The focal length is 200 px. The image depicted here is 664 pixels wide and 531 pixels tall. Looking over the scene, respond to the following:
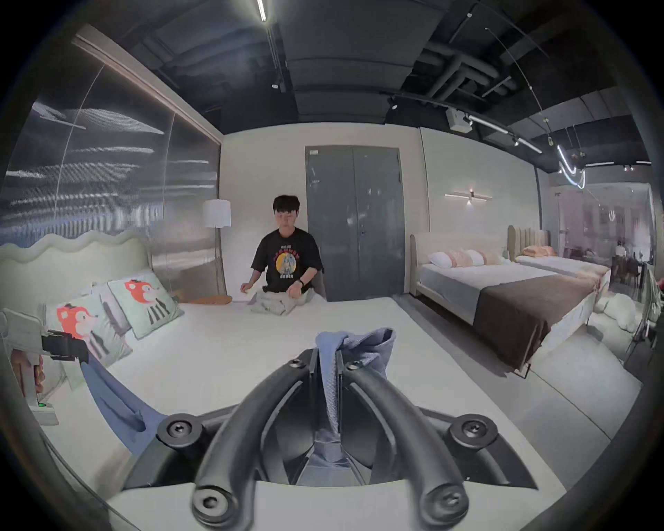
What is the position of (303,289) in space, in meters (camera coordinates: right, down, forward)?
(-0.223, 0.177, 1.499)

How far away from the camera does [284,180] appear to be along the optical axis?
2640 mm

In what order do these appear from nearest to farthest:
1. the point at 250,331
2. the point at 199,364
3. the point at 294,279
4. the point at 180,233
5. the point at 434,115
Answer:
the point at 199,364
the point at 250,331
the point at 294,279
the point at 180,233
the point at 434,115

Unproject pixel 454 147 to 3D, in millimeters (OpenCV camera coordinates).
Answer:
(2148, -2096, 2605)

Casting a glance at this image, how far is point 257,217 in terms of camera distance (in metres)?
2.688

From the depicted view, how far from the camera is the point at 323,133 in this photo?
2.545 meters

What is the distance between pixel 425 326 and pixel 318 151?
272.2 cm

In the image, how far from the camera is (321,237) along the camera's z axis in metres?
2.803

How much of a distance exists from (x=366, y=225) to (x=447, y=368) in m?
2.456

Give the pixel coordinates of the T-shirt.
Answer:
(355, 341)

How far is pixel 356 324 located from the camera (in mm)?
970

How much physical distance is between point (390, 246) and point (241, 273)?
89.62 inches

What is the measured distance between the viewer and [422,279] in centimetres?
260.0

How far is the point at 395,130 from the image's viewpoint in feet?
8.401

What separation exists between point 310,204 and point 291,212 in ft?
4.684

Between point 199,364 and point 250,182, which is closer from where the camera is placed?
point 199,364

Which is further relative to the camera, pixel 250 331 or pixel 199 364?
pixel 250 331

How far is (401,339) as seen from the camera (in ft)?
2.561
